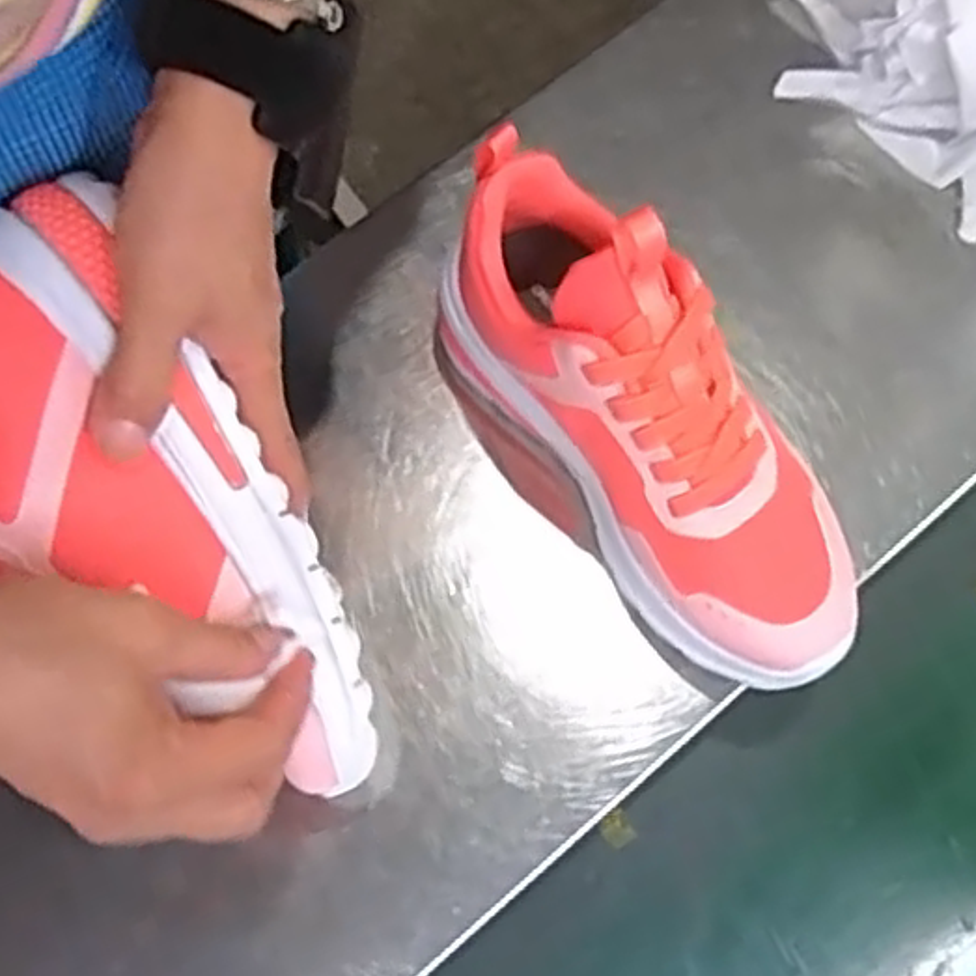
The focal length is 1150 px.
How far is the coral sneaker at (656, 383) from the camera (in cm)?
43.7
